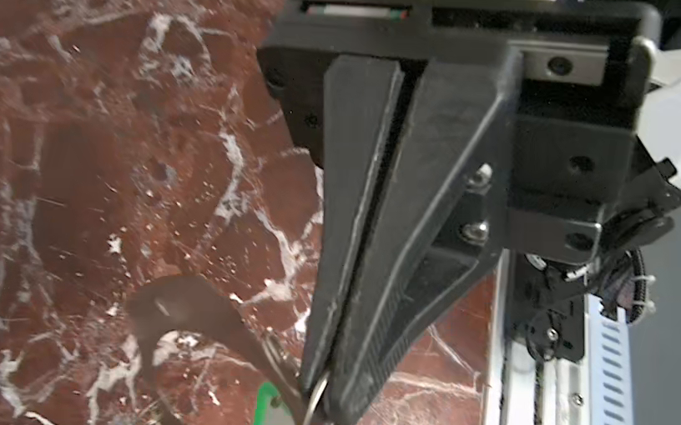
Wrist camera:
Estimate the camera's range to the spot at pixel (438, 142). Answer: About 13.1 centimeters
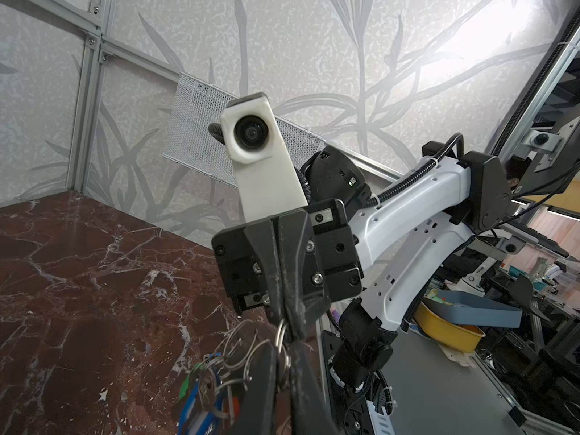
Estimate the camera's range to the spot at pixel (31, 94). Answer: About 50.5 centimeters
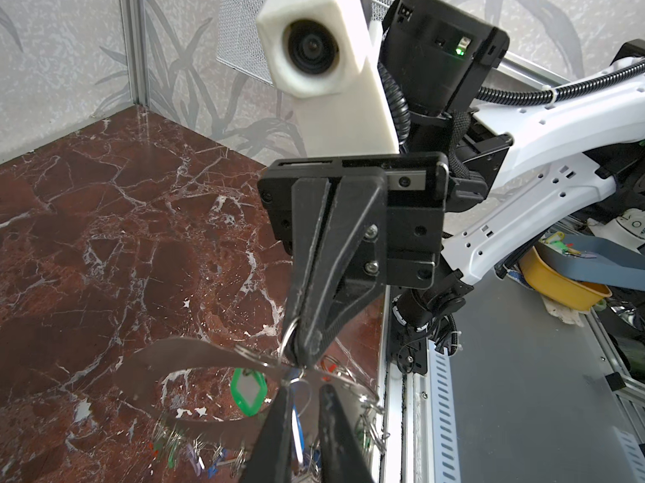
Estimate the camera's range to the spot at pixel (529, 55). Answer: About 53.7 centimeters
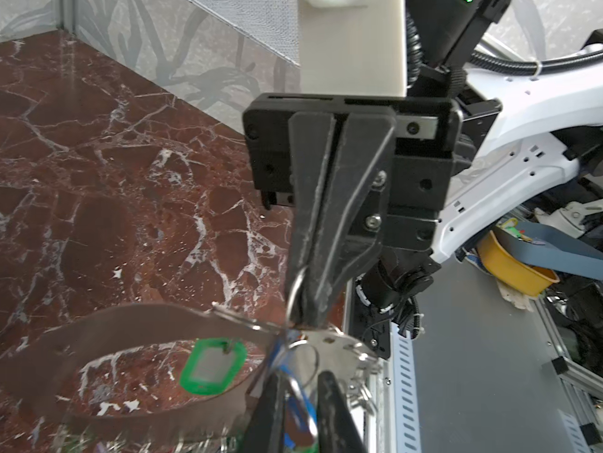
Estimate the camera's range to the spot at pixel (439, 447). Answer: About 43.7 centimeters
